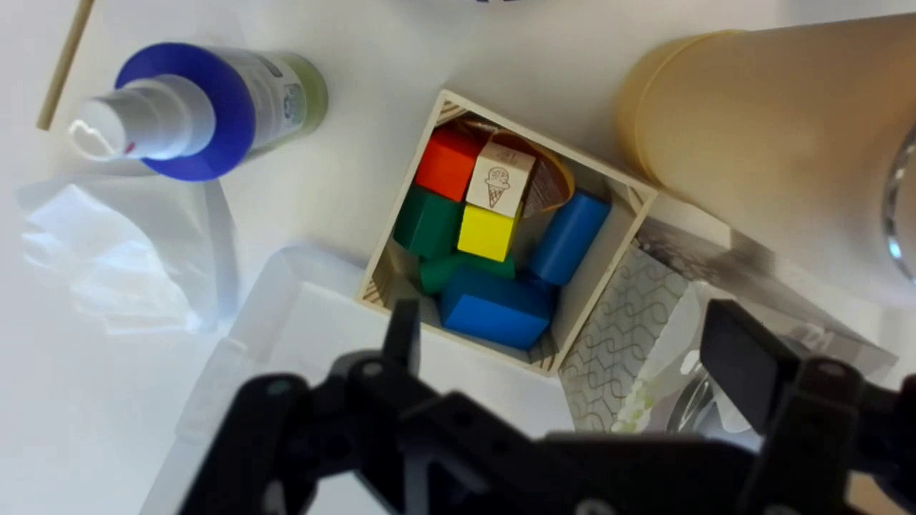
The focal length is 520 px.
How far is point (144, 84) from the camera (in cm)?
16.5
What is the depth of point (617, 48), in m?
0.315
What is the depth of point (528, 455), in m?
0.082
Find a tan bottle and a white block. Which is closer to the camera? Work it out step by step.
Tan bottle: pixel (768, 113), depth ≈ 19.6 cm
White block: pixel (504, 165), depth ≈ 28.8 cm
Depths: 19.6 < 28.8
Closer: tan bottle
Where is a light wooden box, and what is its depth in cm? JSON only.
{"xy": [389, 280], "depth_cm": 32.5}
